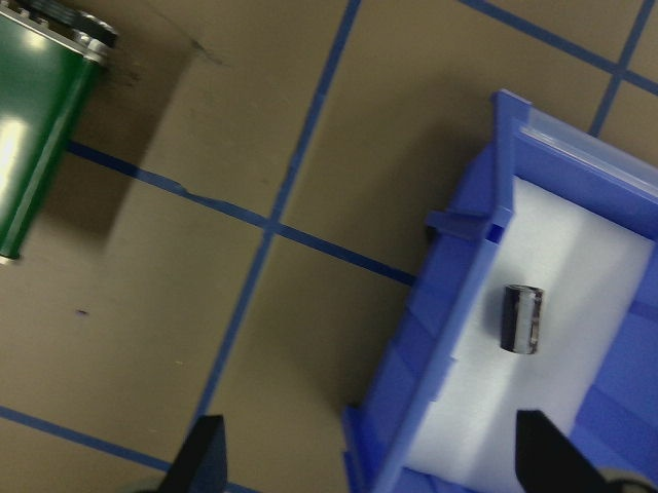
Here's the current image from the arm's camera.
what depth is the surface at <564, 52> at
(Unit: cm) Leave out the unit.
41.4
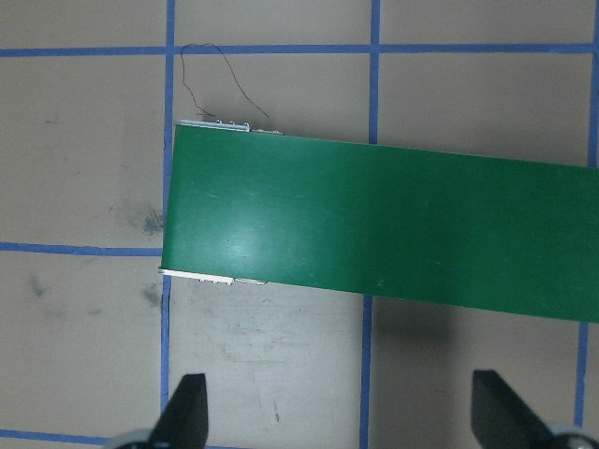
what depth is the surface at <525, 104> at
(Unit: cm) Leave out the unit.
48.5
